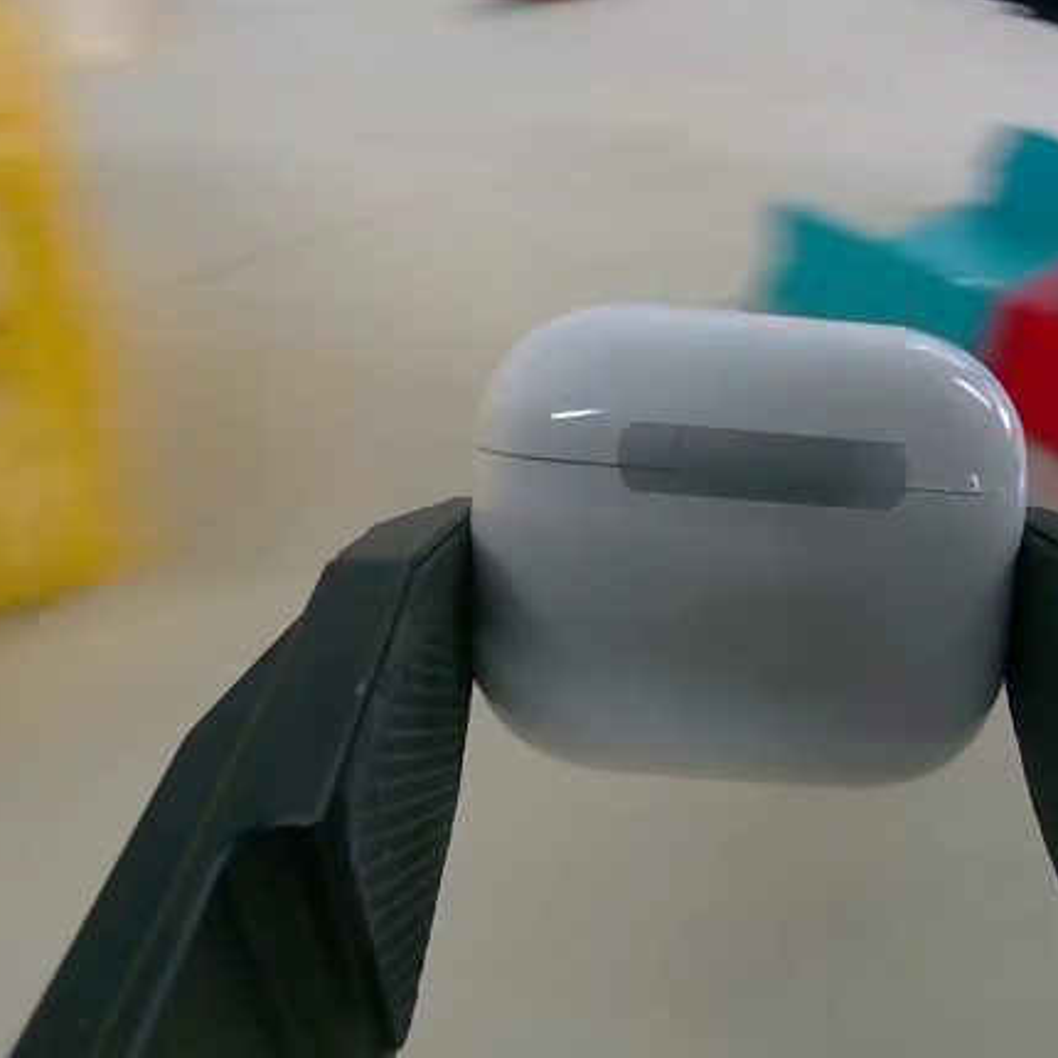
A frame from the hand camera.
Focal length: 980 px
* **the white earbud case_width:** 4.8 cm
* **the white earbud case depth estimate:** 8.5 cm
